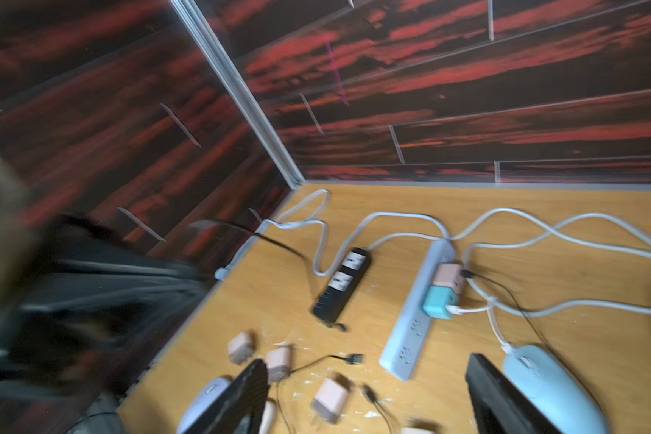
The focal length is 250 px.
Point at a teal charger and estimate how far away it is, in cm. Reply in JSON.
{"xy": [441, 297], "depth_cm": 37.7}
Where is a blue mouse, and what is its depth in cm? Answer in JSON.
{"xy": [535, 371], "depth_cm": 30.2}
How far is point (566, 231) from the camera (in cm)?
43.0
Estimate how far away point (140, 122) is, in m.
0.589
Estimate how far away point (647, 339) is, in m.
0.309
